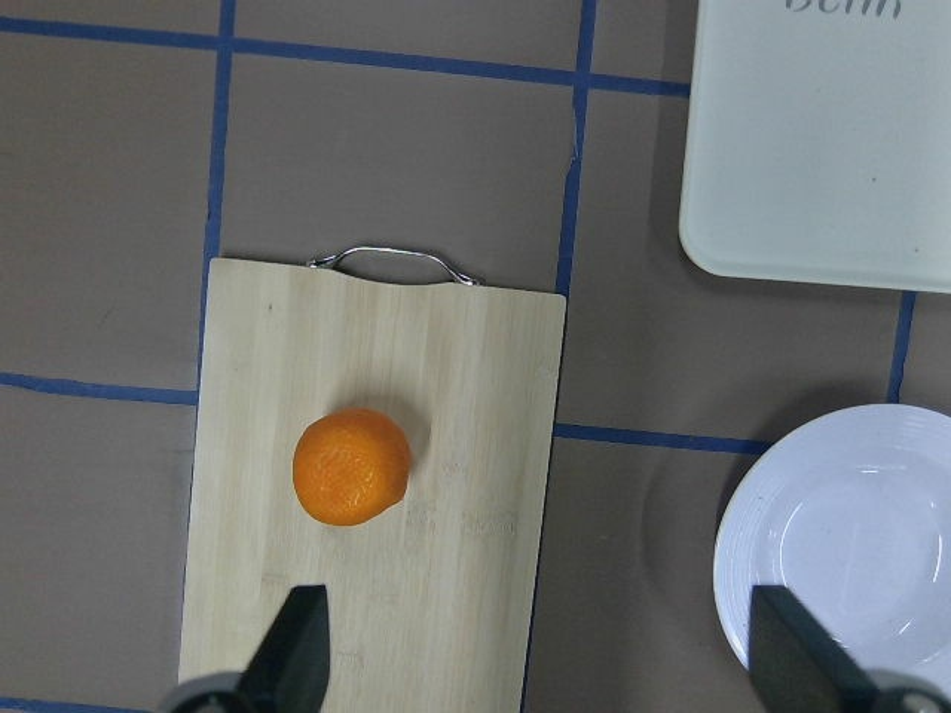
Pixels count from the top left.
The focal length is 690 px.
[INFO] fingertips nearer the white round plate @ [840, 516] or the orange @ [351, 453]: The orange
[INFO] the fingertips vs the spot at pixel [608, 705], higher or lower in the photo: Higher
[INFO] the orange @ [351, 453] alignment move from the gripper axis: Left: 9.0 cm, down: 2.6 cm
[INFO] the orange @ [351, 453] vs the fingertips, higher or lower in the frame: Higher
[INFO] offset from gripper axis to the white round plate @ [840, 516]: Right: 23.8 cm, down: 8.9 cm
